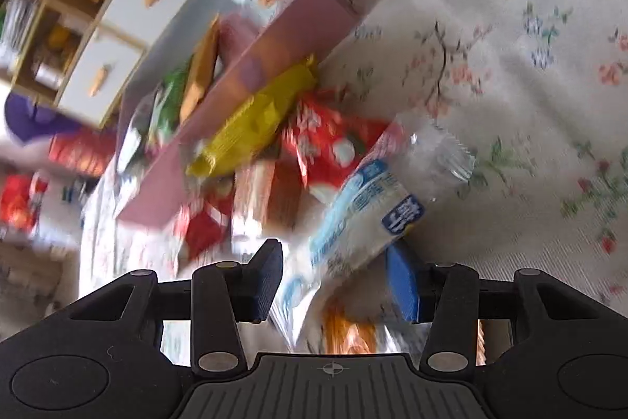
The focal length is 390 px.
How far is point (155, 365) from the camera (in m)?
0.052
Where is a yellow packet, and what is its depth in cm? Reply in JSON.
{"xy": [250, 128], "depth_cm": 18.7}
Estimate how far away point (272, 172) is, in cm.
20.8
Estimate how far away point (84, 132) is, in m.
1.328
